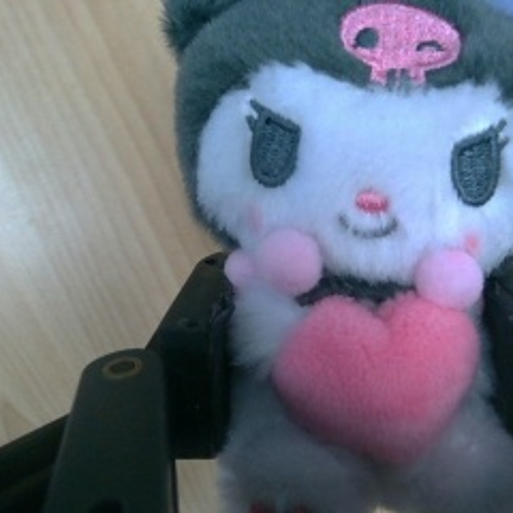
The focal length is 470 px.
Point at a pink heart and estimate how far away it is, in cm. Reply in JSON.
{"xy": [372, 372], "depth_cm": 7.1}
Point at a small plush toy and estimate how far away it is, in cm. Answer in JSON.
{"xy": [379, 114], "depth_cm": 7.1}
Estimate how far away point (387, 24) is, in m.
0.070
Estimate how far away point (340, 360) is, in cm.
7.2
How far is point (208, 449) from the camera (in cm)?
7.8
